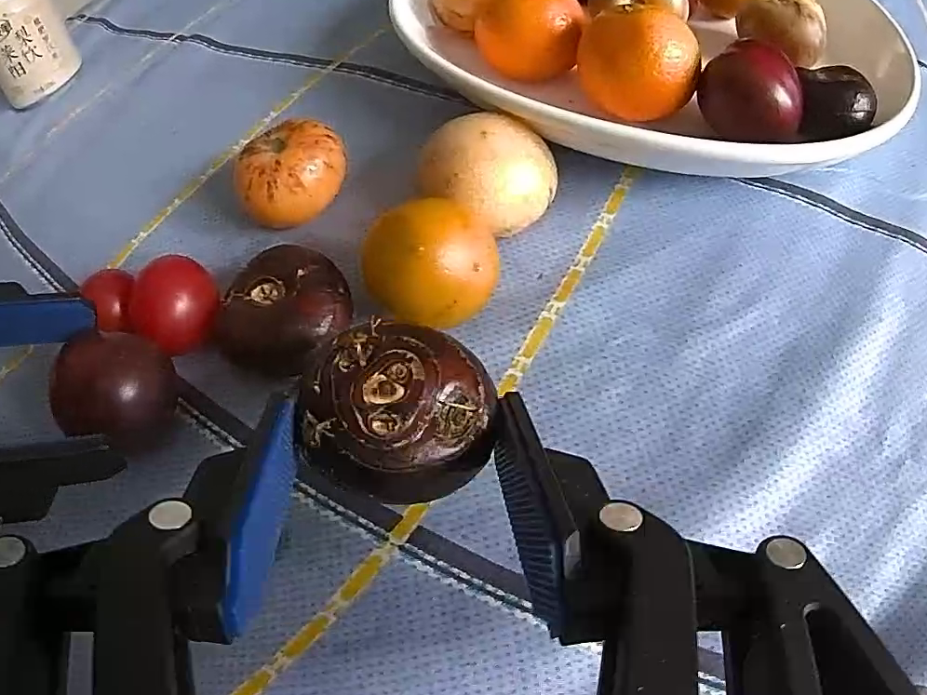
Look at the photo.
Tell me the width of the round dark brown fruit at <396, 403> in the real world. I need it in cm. 4.1 centimetres
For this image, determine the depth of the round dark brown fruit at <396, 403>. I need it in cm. 11.2 centimetres
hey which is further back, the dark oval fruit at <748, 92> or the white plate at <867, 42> the white plate
